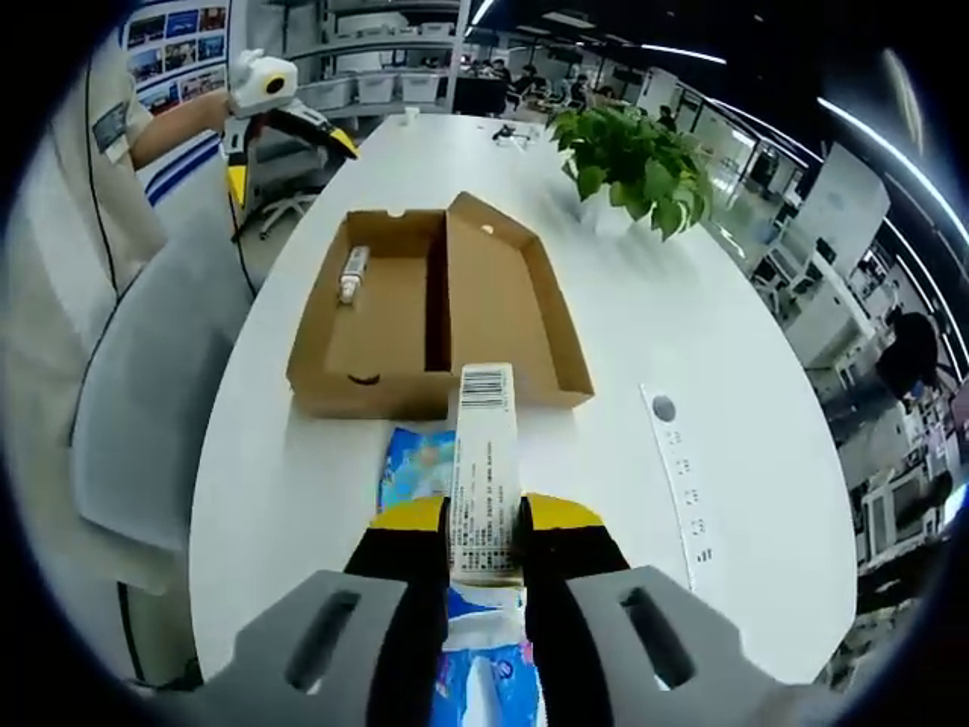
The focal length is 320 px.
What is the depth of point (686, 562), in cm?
26.0
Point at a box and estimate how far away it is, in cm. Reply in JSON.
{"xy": [459, 288], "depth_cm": 34.5}
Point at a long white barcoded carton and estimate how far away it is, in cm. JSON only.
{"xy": [486, 488], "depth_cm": 12.0}
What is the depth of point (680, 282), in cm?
59.0
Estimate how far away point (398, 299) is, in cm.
43.5
